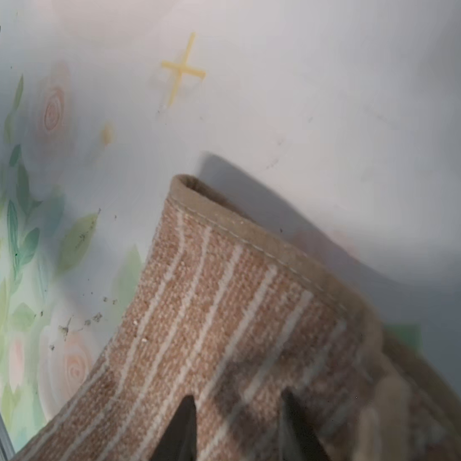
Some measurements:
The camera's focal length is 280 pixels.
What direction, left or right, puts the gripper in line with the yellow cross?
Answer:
Left
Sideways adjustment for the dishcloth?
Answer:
0.5 centimeters left
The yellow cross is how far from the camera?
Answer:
13.4 centimeters
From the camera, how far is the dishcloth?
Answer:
10.3 centimeters
